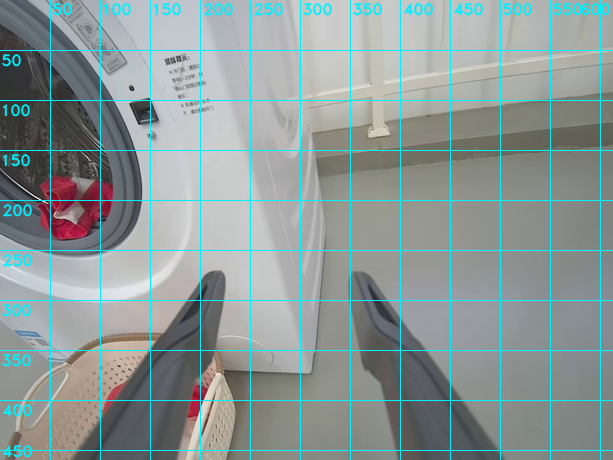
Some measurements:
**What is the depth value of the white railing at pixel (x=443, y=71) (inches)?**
approx. 43.9 inches

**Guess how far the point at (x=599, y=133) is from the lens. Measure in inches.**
approx. 38.5 inches

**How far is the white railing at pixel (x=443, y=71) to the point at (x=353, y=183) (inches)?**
approx. 18.7 inches

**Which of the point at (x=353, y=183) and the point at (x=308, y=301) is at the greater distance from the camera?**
the point at (x=353, y=183)

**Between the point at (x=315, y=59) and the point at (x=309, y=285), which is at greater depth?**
the point at (x=315, y=59)

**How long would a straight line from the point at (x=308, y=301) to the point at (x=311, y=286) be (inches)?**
approx. 1.7 inches

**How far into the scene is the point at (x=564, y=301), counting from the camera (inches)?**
approx. 22.7 inches

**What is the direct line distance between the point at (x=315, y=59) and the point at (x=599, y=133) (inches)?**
approx. 35.1 inches

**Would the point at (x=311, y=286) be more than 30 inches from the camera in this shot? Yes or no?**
no

